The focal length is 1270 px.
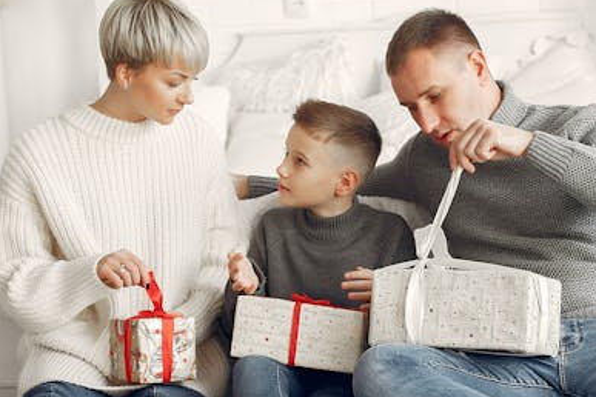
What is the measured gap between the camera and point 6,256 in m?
2.33

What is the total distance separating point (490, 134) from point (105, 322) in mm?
816

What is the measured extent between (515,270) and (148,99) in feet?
2.43

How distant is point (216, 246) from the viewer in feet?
7.90

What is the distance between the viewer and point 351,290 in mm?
2268

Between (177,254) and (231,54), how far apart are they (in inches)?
73.7

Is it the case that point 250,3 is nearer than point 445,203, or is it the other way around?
point 445,203

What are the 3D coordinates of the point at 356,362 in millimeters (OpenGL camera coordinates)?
(96, -269, -2069)

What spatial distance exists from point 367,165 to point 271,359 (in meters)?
0.41

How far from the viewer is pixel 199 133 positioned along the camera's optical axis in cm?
246

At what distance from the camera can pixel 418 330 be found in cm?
201

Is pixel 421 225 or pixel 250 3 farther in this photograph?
pixel 250 3

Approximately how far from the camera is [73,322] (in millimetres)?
2308

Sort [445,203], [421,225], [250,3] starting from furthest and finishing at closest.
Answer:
[250,3] → [421,225] → [445,203]

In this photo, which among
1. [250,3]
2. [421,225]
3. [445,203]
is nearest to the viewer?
[445,203]

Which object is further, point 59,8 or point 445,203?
point 59,8

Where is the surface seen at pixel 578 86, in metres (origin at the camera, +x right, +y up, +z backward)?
(0.80, 0.32, -3.64)

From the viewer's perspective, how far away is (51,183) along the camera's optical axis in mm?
2317

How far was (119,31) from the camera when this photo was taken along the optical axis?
224cm

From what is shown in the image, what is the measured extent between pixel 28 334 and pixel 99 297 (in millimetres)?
256

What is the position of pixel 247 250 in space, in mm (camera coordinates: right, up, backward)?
(-97, -98, -2411)

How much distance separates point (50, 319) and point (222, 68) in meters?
1.94

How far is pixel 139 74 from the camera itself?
2.27m
